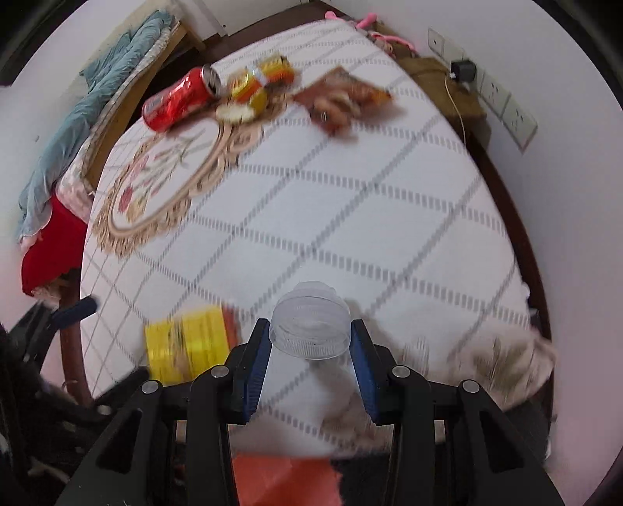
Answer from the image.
Who is nearer to the camera, the spot at pixel (157, 89) or the spot at pixel (159, 209)?
=> spot at pixel (159, 209)
The spot at pixel (334, 242) vs the spot at pixel (203, 191): is the first one nearer the camera? Write 1 for yes and 0 for no.
=> 1
The spot at pixel (196, 329): less than 60 millimeters from camera? Write 1 for yes and 0 for no.
=> 0
How much distance separates the camera from the spot at pixel (409, 280) in mm? Number only.
=> 137
At what distance from the camera does the spot at pixel (137, 93) appear in mm? Number only.
=> 732
Between the spot at pixel (409, 280) and the spot at pixel (137, 93), how far is it in mm? Number only.
=> 1405
